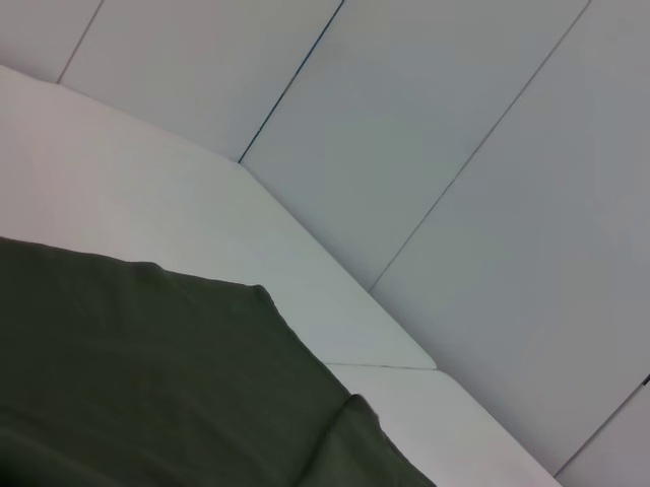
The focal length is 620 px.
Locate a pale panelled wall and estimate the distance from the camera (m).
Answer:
(456, 152), 1.007 m

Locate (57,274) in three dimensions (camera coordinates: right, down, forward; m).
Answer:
(-0.205, 0.021, 0.490)

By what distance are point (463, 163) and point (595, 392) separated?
39.2cm

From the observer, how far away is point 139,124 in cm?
101.9

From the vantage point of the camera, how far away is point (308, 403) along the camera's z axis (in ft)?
1.848

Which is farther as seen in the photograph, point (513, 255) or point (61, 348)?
point (513, 255)

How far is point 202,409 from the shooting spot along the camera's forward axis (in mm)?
451

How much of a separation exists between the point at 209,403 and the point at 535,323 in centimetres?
58.9

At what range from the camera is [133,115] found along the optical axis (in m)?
1.029

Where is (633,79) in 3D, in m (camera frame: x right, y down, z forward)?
(0.442, -0.237, 0.878)

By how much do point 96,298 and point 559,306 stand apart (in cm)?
65.2

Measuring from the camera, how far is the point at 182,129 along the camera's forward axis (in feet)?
3.627

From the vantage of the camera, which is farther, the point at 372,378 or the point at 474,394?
the point at 474,394

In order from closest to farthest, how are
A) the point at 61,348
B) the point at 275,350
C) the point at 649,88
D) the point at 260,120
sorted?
the point at 61,348
the point at 275,350
the point at 649,88
the point at 260,120

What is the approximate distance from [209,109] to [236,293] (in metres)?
0.551

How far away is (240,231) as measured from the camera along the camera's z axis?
2.869ft

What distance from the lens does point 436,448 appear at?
0.662 metres

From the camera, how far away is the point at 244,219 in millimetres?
941
